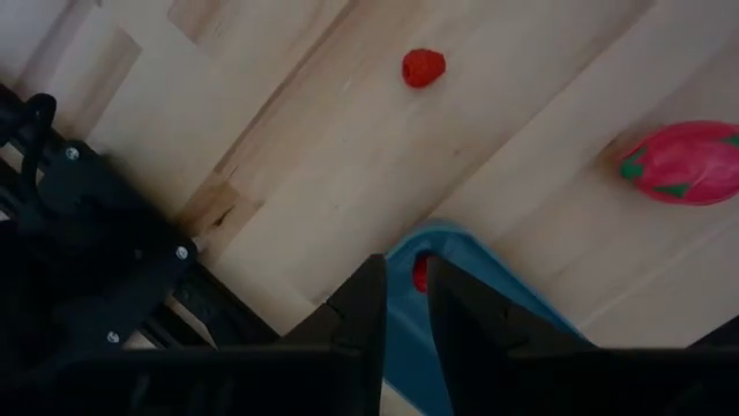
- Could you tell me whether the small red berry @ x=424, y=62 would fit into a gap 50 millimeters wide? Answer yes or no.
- yes
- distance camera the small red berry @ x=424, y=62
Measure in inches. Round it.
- It's 9 inches away.
